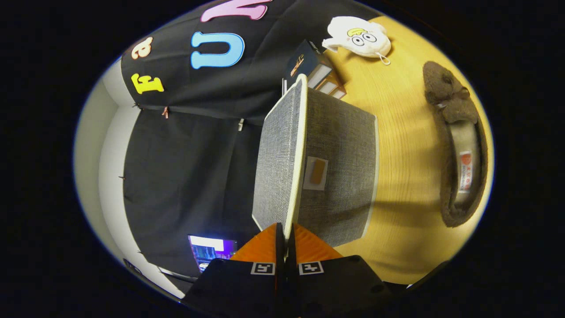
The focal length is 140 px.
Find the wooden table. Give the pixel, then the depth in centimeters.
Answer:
(397, 132), 19.9 centimeters

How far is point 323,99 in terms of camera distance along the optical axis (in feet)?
0.556

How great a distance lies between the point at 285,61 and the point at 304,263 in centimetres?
82.9

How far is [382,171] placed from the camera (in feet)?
0.750

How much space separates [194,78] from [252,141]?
739mm

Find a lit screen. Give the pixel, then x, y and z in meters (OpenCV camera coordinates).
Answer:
(212, 251), at (-0.481, 0.648, 0.680)

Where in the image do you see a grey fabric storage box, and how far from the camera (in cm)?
(344, 176), 18.6 cm

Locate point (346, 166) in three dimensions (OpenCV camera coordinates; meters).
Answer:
(0.082, 0.003, 0.187)

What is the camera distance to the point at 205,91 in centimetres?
76.4

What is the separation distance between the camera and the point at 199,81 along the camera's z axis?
2.154ft

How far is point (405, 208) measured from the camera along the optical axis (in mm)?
169

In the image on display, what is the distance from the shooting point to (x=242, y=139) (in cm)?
113.3

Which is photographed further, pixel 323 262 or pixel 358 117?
pixel 358 117

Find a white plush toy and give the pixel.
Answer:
(359, 37)

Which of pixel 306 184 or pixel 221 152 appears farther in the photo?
pixel 221 152

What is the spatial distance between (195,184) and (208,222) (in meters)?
0.361

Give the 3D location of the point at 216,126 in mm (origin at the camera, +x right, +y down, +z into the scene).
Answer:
(-594, -365, 1085)

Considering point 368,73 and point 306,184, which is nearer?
point 306,184

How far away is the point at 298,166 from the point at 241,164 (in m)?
1.051

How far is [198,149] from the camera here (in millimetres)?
1019

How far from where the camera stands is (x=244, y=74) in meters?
0.659
